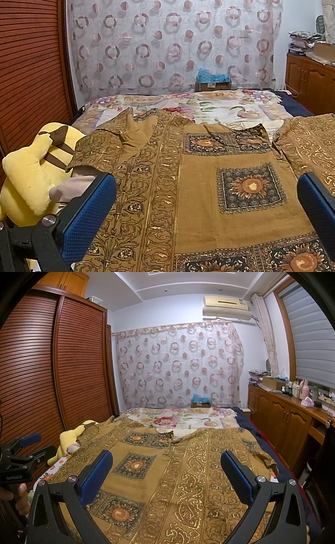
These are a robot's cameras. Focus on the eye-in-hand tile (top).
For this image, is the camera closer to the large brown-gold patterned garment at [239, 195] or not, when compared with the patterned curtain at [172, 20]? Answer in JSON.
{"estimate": true}

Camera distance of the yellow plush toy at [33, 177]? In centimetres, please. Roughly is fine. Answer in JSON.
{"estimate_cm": 44}

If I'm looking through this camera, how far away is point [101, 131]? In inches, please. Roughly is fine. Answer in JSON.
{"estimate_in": 16}

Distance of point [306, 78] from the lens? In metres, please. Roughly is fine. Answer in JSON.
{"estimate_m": 1.63}

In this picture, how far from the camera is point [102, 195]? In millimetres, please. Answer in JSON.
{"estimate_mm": 96}

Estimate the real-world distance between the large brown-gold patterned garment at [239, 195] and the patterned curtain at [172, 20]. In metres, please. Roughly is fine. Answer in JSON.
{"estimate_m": 1.89}

